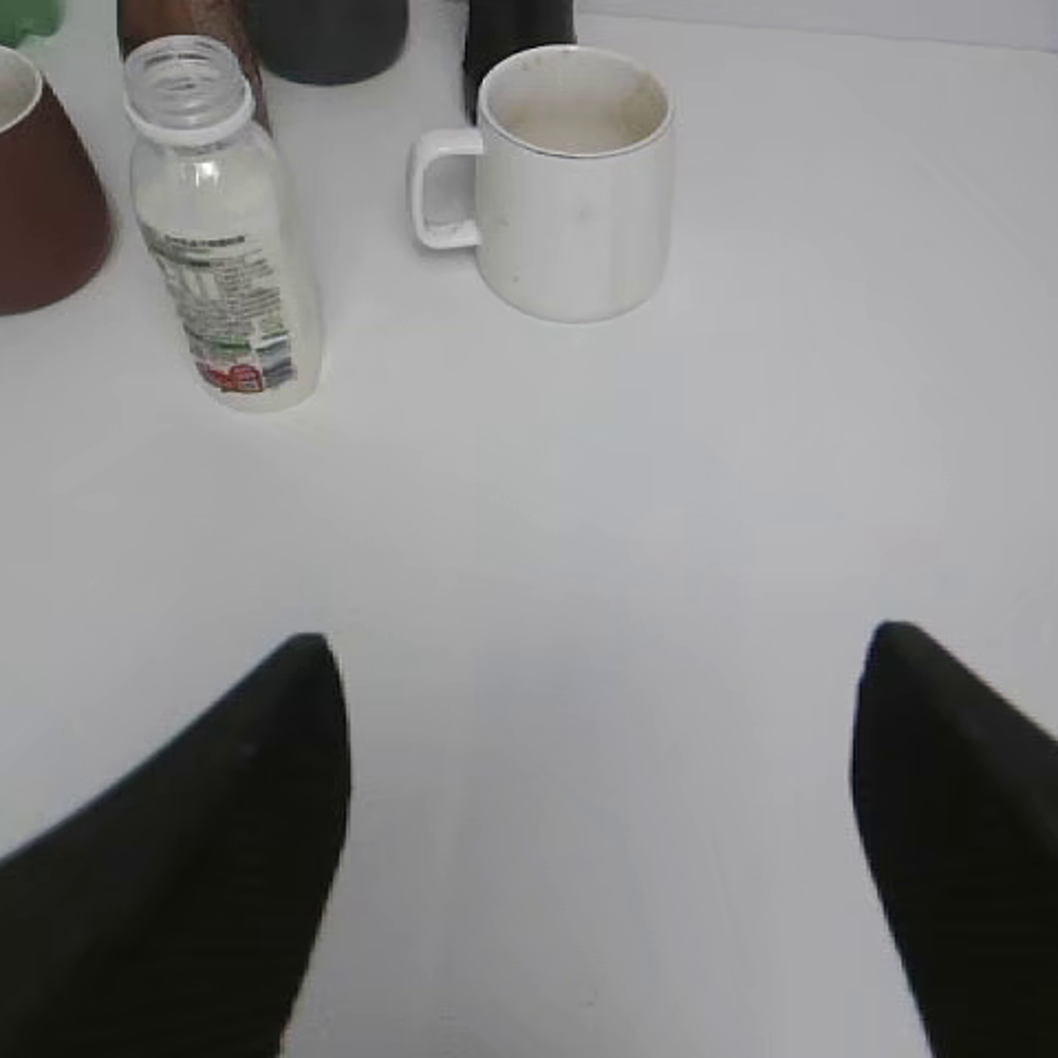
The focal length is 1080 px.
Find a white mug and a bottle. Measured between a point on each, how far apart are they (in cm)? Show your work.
White mug: pixel (574, 243), depth ~ 44.9 cm
Bottle: pixel (210, 192), depth ~ 36.1 cm
Difference across the image ~ 11.7 cm
Depth difference = 44.9 - 36.1 = 8.8 cm
Distance = sqrt(difference across the image**2 + depth difference**2) = sqrt(11.7**2 + 8.8**2) = 14.6 cm
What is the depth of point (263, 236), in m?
0.378
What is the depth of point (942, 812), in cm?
9.4
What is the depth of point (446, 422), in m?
0.443
